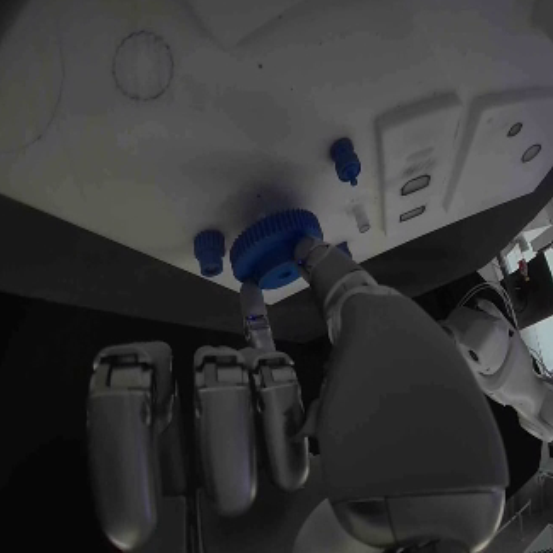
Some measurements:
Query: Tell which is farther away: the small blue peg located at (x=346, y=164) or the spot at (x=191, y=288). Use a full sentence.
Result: Comparing the spot at (x=191, y=288) and the small blue peg located at (x=346, y=164), the more distant object is the spot at (x=191, y=288).
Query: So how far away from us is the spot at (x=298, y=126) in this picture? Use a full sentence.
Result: The depth of the spot at (x=298, y=126) is 106 millimetres.
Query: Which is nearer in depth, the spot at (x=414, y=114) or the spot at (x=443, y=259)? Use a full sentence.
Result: Comparing how far the spot at (x=414, y=114) and the spot at (x=443, y=259) are from the camera, the nearer is the spot at (x=414, y=114).
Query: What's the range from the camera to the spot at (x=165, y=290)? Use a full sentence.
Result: Seen from the camera, the spot at (x=165, y=290) lies at a depth of 201 millimetres.
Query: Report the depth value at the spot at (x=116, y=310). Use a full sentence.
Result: The spot at (x=116, y=310) sits 202 millimetres from the camera.
